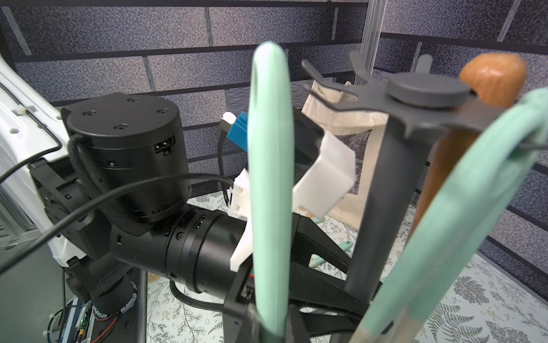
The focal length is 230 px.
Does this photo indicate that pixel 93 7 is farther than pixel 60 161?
Yes

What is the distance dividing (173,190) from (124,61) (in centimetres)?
50.5

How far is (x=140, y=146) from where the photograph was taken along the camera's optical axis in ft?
0.427

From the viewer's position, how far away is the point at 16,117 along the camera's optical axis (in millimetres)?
216

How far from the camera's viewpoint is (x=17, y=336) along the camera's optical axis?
37.4 centimetres

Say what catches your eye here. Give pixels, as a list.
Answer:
- hooks [361,94]

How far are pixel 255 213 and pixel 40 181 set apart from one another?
0.782ft

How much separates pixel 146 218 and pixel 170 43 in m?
0.508

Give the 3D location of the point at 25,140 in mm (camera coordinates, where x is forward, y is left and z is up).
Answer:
(210, 229, 26)

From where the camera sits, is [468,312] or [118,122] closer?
[118,122]

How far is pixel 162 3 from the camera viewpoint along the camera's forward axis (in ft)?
1.651

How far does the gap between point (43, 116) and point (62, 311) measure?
1.254 feet

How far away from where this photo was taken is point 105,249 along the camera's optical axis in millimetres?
194

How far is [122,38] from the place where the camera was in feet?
1.640

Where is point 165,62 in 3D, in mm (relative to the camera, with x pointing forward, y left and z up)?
(552, 254, 236)

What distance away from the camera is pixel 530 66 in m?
0.452

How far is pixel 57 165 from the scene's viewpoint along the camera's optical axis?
209 millimetres

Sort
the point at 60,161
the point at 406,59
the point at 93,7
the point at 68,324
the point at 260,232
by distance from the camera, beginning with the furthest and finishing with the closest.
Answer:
1. the point at 406,59
2. the point at 93,7
3. the point at 68,324
4. the point at 60,161
5. the point at 260,232
